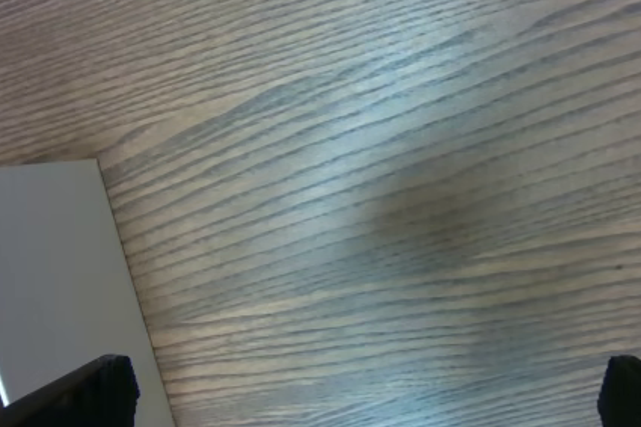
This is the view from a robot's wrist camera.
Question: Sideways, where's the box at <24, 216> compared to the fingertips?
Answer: 15.8 cm left

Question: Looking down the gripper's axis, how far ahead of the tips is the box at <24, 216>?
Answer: About 13.1 cm

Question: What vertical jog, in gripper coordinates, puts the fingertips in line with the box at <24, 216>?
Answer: 2.8 cm down

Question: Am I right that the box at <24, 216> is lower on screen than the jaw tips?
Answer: No

